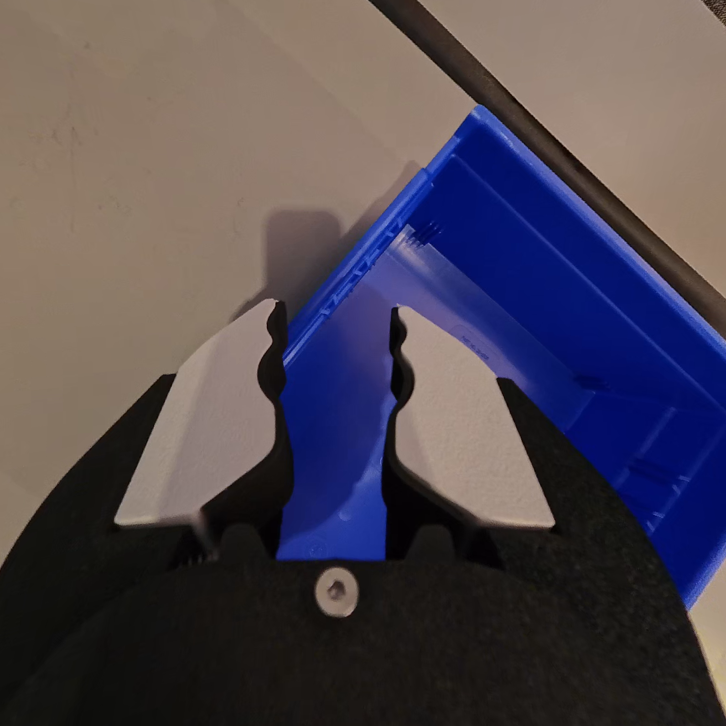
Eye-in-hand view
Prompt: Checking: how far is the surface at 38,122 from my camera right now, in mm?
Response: about 194 mm

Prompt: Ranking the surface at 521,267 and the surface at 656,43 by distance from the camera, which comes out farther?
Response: the surface at 656,43

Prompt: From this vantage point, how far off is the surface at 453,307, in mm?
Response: about 252 mm

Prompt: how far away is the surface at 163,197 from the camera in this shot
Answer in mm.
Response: about 212 mm

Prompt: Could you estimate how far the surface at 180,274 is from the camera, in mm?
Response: about 219 mm

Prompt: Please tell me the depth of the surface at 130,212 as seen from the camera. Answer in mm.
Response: about 209 mm

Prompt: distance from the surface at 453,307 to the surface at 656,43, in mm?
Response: about 249 mm

